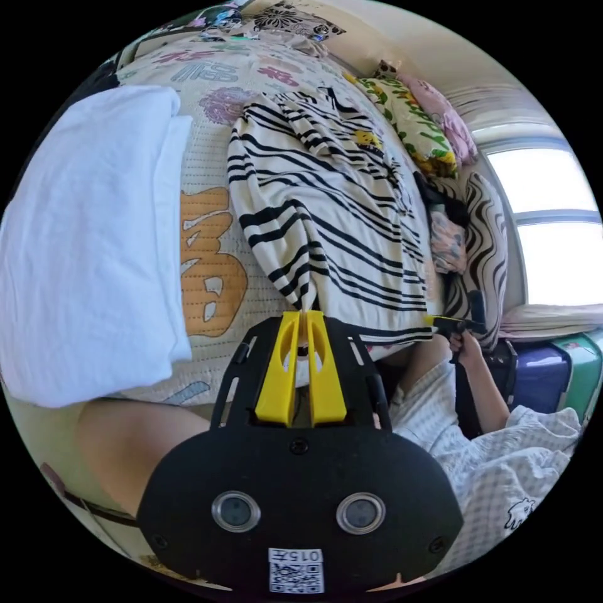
In the actual world, the spot at pixel (x=350, y=278) is how far from the spot at pixel (x=317, y=170)? A rough figure will do. Don't use digits.
Eighteen centimetres.

Given 61 centimetres, is the spot at pixel (x=389, y=276) nearer the camera than that?
Yes.

Out of the spot at pixel (x=259, y=412) and the spot at pixel (x=269, y=198), which one is the farther away?
The spot at pixel (x=269, y=198).

Depth of the spot at pixel (x=350, y=278) from the viewer? A rough figure will do. Don't use digits.
Twenty-seven centimetres.

How far is the spot at pixel (x=290, y=272) from me, looking through this camera? A rough figure will do. Don't use digits.
Nineteen centimetres.

